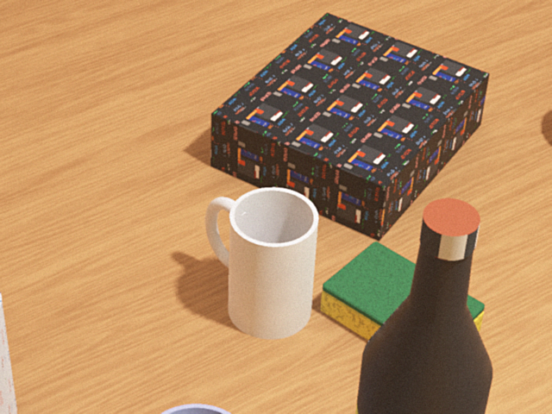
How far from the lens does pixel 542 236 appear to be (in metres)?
1.14

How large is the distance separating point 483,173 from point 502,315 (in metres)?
0.18

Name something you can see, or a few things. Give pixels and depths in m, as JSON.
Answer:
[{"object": "mug", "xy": [267, 269], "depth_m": 0.989}]

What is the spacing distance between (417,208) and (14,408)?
0.40 metres

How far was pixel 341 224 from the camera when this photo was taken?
1.14 m

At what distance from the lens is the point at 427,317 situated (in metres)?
0.73

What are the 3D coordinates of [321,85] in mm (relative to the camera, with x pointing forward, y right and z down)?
(1188, 40, -107)

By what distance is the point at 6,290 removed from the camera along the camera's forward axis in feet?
3.50

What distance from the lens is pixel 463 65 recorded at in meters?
1.22

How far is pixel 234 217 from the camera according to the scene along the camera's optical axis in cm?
100.3

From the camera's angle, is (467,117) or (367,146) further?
(467,117)

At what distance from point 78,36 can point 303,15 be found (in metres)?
0.23

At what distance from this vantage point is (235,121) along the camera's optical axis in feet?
3.76

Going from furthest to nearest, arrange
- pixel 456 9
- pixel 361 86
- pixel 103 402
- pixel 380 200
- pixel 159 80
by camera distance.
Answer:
pixel 456 9, pixel 159 80, pixel 361 86, pixel 380 200, pixel 103 402

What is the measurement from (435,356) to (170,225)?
1.447 ft

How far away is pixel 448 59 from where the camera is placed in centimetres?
122.5

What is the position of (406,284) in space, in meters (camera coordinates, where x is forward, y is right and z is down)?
(1.047, 0.102, 0.060)
